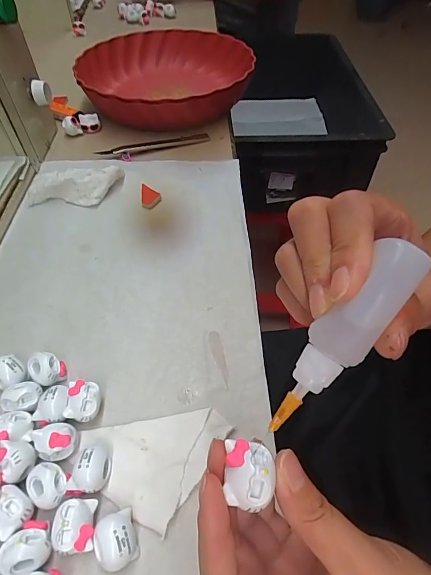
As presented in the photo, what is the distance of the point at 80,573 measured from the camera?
19.7cm

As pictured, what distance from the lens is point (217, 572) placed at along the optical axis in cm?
13.0

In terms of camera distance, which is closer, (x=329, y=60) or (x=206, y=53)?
(x=206, y=53)

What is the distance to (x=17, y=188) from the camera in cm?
38.3

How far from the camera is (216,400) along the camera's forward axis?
256mm

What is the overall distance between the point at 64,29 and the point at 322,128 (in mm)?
637

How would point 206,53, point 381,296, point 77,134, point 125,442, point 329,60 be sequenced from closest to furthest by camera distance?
point 381,296
point 125,442
point 77,134
point 206,53
point 329,60

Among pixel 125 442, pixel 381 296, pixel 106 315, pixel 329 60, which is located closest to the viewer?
pixel 381 296

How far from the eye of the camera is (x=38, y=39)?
0.719 metres

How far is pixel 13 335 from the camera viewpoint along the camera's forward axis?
28.9cm

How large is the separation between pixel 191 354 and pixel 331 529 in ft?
0.515

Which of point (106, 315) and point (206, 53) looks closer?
point (106, 315)

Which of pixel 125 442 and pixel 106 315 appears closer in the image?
pixel 125 442

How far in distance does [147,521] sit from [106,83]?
22.01 inches

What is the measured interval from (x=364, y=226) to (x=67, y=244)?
29.2 cm

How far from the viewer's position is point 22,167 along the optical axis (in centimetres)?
39.8

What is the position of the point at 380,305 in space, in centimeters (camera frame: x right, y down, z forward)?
(6.0, 0.6, 13.1)

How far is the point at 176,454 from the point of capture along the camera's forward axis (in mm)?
232

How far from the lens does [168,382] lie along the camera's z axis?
0.266 meters

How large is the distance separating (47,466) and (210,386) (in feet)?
0.369

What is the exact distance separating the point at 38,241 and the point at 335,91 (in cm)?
87.1

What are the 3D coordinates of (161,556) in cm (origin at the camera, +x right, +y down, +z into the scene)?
(-3.0, 14.9, 20.1)

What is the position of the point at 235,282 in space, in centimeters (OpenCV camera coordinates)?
(1.7, -0.4, 31.4)
